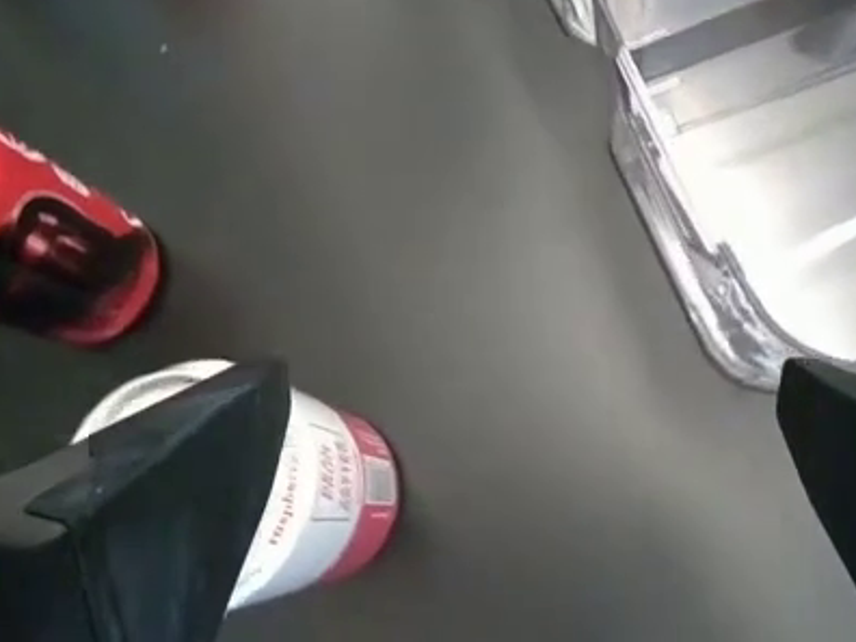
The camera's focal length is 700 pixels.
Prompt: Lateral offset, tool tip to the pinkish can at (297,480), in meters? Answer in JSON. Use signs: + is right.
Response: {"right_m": -0.055}

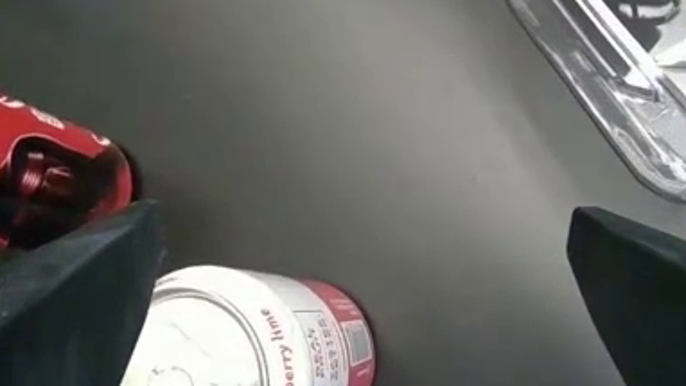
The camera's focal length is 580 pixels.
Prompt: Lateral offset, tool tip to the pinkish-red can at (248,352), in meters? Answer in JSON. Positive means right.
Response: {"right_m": -0.027}

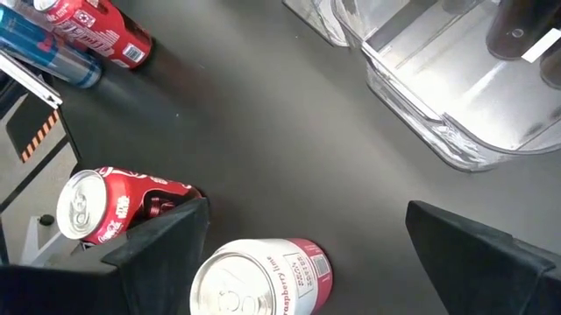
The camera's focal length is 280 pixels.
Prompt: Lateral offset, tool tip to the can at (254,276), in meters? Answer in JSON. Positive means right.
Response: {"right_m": -0.025}

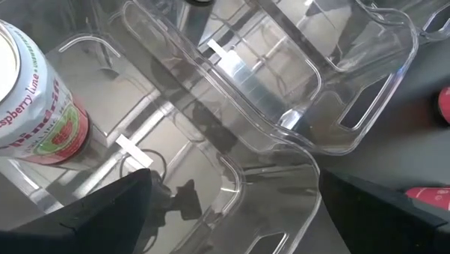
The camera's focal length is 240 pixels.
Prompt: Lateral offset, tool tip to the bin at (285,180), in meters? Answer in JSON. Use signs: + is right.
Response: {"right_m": 0.049}

